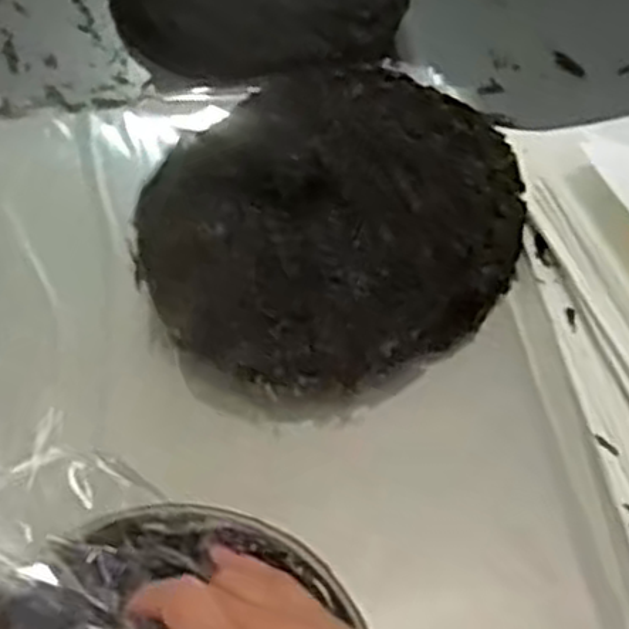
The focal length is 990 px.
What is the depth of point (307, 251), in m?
0.58
